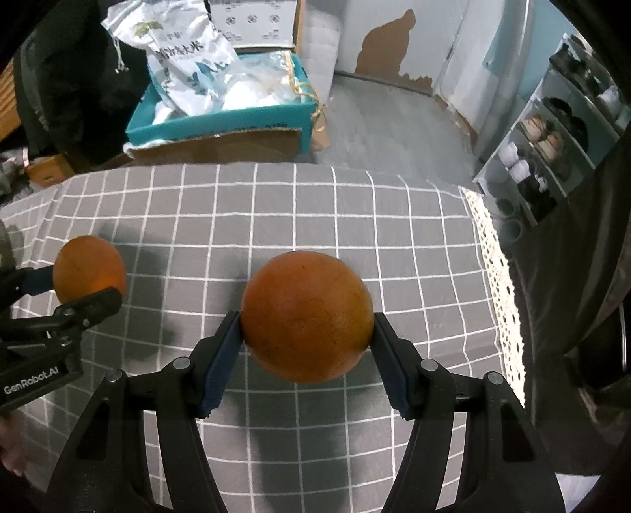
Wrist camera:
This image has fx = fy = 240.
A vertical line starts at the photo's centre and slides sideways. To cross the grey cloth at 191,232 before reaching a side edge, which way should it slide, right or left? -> left
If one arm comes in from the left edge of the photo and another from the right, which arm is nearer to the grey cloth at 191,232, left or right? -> left
